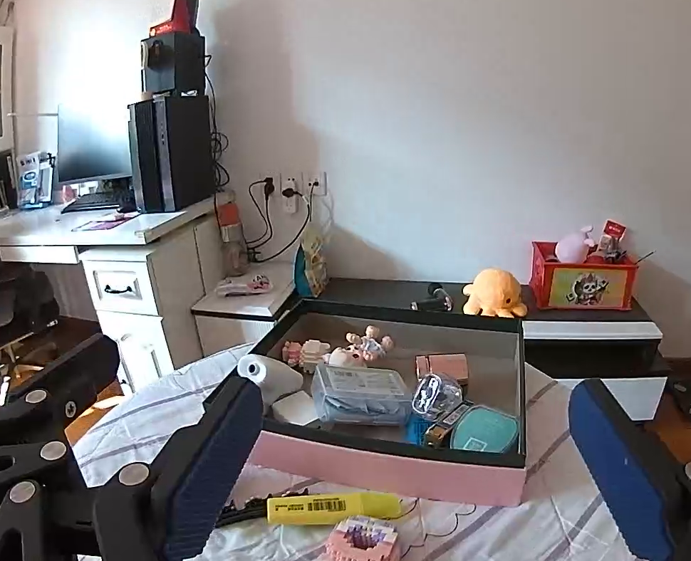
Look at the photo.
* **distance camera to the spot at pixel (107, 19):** 1.5 meters.
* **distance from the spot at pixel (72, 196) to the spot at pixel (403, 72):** 1.6 meters.
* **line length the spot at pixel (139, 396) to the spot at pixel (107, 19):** 1.9 meters.
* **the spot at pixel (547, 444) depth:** 0.4 meters.
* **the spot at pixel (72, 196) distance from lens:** 1.8 meters.
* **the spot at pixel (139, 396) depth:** 0.5 meters.
